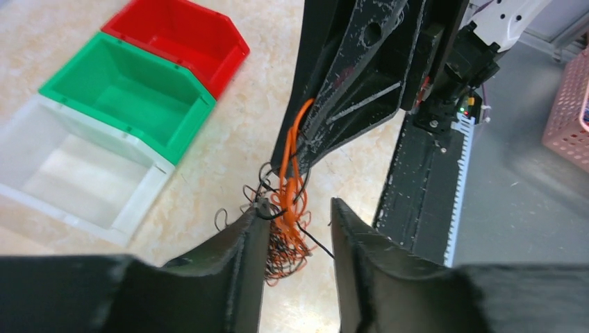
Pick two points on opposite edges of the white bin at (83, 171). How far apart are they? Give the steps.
True span ≈ 12.2 cm
Opposite edges: (56, 219), (99, 122)
Span in pixels = √((99 − 56)² + (219 − 122)²) = 106 px
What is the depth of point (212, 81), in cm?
45.6
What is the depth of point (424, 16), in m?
0.136
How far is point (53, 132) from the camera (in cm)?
40.2
